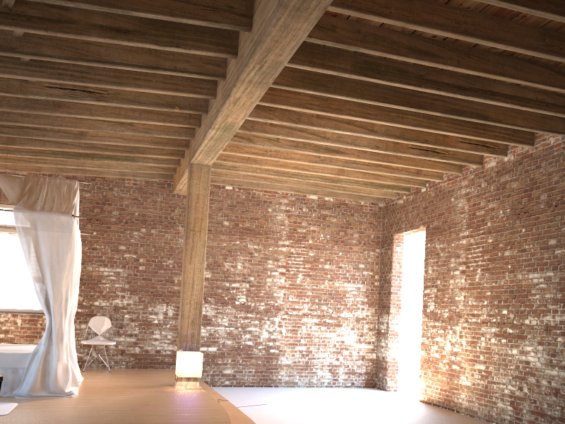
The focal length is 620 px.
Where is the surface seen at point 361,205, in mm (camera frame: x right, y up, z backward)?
(1584, 133, -12454)

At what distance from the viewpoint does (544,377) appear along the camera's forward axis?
724 centimetres

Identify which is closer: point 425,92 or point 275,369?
point 425,92

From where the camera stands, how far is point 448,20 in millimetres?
5165

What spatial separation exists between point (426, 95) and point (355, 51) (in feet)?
4.15

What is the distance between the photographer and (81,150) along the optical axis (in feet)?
30.9

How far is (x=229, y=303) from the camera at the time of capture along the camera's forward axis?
11470 mm

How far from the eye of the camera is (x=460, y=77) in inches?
256

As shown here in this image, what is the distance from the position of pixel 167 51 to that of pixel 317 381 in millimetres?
7387

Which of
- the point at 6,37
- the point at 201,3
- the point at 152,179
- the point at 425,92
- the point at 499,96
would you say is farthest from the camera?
the point at 152,179

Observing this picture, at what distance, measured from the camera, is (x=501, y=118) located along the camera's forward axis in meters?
7.28

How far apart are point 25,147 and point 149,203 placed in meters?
2.57

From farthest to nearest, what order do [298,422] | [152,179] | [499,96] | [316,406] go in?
[152,179], [316,406], [298,422], [499,96]

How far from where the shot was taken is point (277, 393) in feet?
34.4

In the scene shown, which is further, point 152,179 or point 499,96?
point 152,179

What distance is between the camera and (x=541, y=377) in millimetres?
7299

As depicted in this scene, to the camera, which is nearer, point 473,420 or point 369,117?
point 369,117

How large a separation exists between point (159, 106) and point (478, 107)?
365 cm

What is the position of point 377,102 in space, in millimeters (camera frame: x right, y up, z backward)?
(1027, 1183, -6871)

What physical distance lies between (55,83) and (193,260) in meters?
2.88

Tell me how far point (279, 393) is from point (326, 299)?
2.24m

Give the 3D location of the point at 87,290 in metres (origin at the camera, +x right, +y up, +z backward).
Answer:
(-3.33, -1.36, -10.87)

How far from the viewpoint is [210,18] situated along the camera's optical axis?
206 inches
